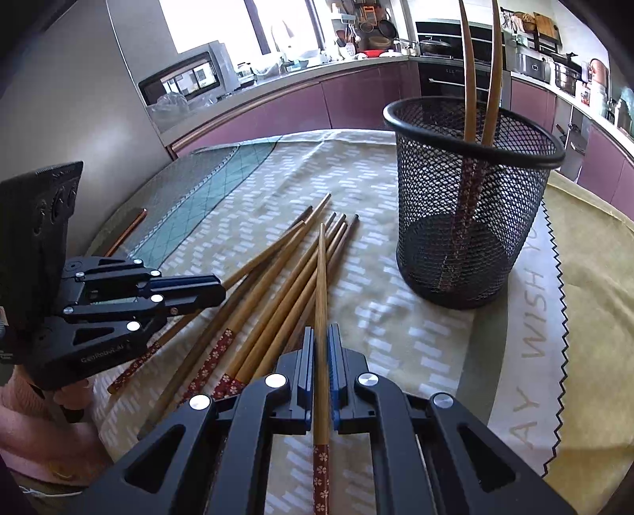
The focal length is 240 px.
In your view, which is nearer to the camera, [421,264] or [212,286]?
[421,264]

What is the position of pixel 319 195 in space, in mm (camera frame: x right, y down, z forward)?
(1, -75, 225)

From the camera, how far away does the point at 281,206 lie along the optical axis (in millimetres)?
228

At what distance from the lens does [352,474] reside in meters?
0.09

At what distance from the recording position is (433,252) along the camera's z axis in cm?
11.2

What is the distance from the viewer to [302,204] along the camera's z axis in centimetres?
22.2

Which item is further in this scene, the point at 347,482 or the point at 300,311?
the point at 300,311

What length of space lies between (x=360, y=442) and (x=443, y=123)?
0.576 ft

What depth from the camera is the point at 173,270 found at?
0.21 m

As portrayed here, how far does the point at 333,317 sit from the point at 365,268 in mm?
41

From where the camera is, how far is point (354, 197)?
0.694ft

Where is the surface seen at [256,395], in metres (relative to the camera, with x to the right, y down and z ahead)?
(-0.020, 0.040, 0.072)

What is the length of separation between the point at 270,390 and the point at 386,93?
6.328 feet

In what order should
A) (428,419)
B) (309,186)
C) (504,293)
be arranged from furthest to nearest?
(309,186) → (504,293) → (428,419)

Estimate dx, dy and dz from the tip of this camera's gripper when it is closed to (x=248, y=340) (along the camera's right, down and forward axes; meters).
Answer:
(-0.043, 0.004, 0.009)

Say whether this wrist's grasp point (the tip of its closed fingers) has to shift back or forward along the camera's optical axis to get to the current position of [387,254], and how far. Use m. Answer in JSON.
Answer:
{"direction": "forward", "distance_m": 0.034}

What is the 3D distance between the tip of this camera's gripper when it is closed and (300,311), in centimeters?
2.4

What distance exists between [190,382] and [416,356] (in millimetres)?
139

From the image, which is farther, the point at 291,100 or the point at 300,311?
the point at 291,100

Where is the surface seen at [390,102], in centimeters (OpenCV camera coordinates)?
(54.1, -128.8, 143.4)

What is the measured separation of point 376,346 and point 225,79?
0.98 m

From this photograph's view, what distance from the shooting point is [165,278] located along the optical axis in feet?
0.47

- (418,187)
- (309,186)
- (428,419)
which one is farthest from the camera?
(309,186)

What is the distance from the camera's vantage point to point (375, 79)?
117.2cm

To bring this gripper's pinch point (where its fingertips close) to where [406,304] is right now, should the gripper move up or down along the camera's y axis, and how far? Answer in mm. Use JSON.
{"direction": "up", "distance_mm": 19}

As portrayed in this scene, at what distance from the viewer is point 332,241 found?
177 mm

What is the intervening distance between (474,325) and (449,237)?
0.189 ft
